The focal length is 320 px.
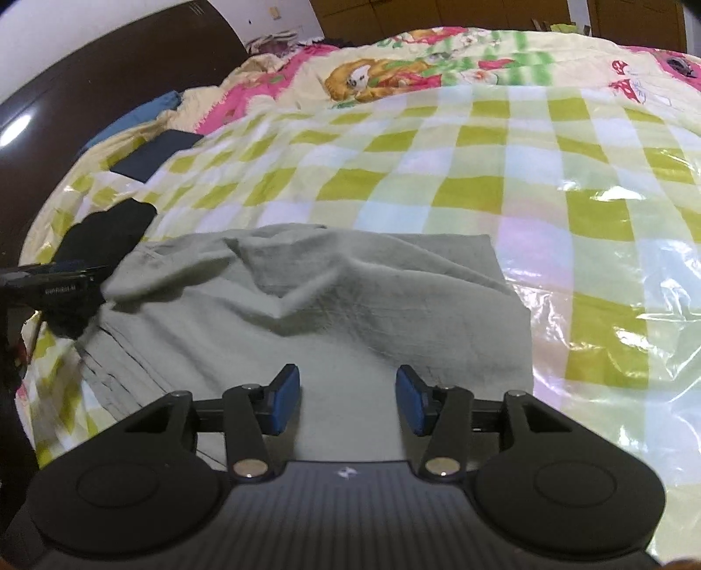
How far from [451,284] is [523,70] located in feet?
1.590

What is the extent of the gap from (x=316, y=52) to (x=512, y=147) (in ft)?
3.470

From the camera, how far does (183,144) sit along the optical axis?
2.344ft

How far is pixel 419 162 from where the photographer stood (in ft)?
0.989

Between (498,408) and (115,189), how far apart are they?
2.573 ft

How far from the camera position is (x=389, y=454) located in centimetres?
12.6

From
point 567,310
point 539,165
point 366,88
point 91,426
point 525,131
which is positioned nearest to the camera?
point 567,310

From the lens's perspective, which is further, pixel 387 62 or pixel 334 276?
pixel 387 62

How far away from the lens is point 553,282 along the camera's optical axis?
0.176 meters

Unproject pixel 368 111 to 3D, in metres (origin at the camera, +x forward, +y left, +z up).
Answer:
(0.467, -0.038, 0.293)

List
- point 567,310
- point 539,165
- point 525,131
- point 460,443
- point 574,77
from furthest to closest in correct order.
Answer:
point 574,77 → point 525,131 → point 539,165 → point 567,310 → point 460,443

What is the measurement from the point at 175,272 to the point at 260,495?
24.8cm

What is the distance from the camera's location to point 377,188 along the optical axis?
11.01 inches

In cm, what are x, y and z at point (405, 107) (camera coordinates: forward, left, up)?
(43.0, -9.2, 28.1)

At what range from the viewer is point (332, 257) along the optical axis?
171mm

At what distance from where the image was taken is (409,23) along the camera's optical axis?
1501 millimetres

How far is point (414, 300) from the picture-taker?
0.158 metres

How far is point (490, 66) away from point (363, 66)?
0.276 metres

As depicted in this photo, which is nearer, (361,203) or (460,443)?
(460,443)

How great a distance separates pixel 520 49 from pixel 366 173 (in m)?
0.663

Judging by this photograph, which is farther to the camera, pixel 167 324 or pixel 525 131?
pixel 525 131

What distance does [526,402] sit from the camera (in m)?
0.079

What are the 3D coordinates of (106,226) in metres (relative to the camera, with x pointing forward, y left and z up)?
(0.419, 0.385, 0.111)
